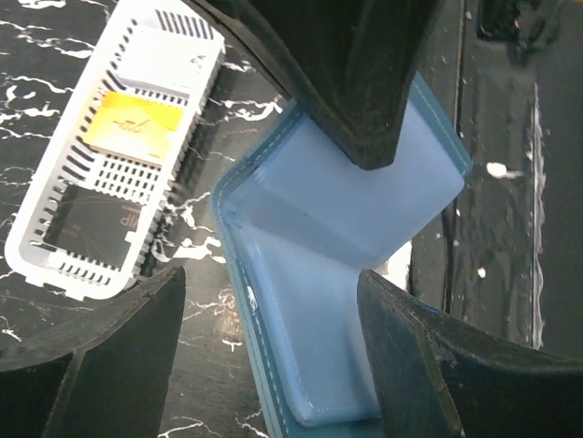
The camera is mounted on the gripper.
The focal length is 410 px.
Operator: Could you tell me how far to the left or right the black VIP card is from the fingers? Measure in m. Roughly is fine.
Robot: left 0.15 metres
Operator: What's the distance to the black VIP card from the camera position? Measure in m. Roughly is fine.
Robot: about 0.34 metres
